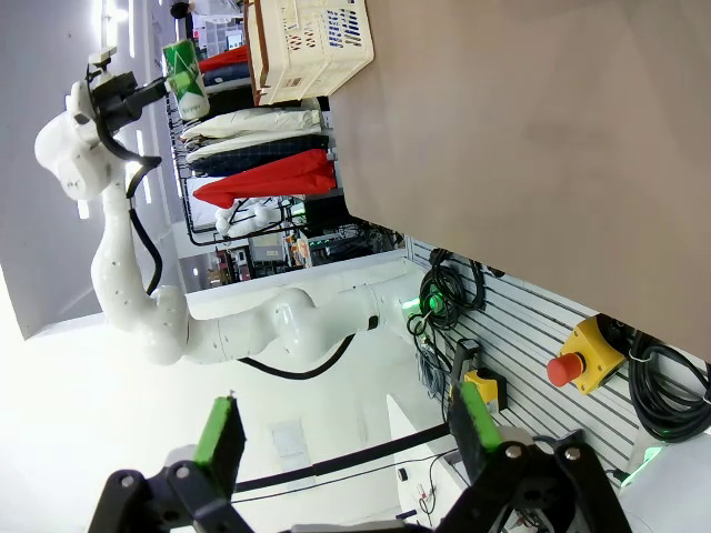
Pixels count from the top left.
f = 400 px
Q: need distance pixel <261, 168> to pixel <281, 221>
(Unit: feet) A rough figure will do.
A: I get 4 feet.
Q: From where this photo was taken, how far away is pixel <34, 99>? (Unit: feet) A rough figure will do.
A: Its depth is about 7 feet.
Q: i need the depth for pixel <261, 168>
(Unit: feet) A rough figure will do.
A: Close to 7 feet.
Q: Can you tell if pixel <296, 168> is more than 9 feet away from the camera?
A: No.
